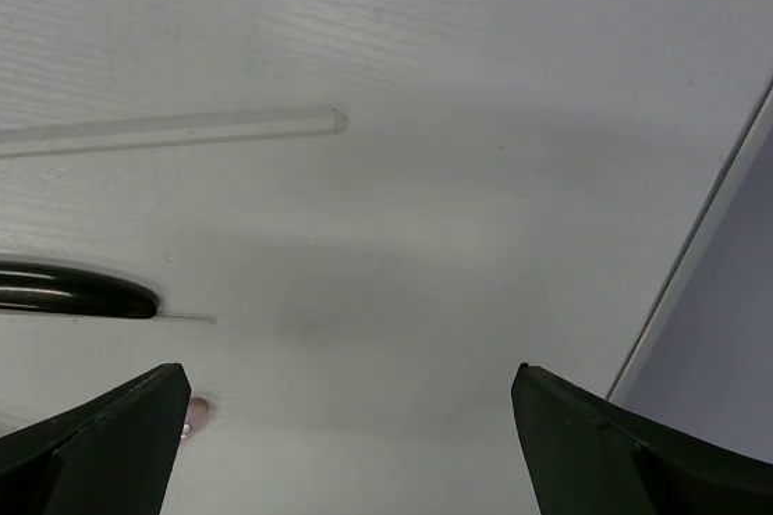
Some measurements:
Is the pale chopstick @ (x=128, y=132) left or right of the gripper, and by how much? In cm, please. 7.1 cm to the left
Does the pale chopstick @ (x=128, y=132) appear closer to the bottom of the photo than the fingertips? no
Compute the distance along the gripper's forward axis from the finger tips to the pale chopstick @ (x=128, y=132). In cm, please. ~7.4 cm
